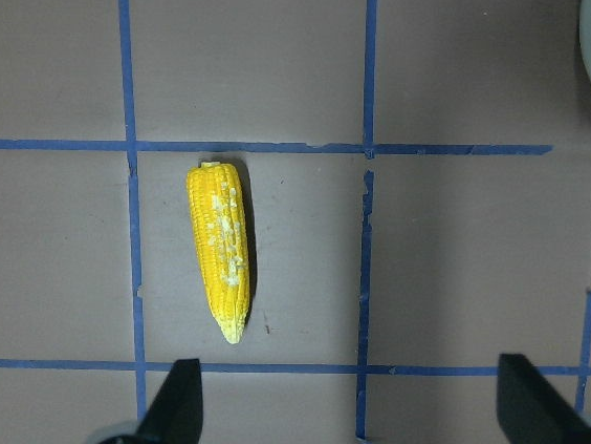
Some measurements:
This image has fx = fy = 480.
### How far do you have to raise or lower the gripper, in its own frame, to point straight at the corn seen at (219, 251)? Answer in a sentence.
For the arm to point straight at the corn seen at (219, 251), its up/down shift in the tool frame is 3 cm down.

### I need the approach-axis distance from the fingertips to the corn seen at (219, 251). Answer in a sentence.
The approach-axis offset between the TCP and the corn seen at (219, 251) is 31 cm.

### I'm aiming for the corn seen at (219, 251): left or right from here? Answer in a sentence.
Relative to the end effector, the corn seen at (219, 251) falls on the left.

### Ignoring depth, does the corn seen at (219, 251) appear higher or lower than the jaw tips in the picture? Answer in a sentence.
The corn seen at (219, 251) is higher in the picture.

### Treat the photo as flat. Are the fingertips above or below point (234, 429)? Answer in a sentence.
The fingertips appear above point (234, 429) in the photo.

